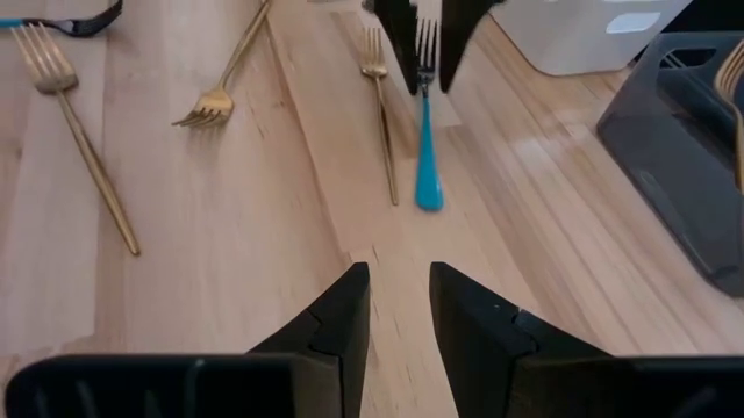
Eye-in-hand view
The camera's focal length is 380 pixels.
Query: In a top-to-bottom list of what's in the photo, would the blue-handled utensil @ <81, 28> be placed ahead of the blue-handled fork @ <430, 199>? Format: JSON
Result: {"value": "yes"}
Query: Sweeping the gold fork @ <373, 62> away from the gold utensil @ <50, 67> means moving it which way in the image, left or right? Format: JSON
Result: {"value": "right"}
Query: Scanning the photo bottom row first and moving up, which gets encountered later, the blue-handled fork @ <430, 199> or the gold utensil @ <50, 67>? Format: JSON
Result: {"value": "the gold utensil"}
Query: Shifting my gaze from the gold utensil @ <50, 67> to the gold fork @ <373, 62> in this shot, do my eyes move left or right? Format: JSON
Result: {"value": "right"}
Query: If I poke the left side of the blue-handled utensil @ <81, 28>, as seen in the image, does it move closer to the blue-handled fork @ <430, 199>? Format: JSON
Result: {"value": "yes"}
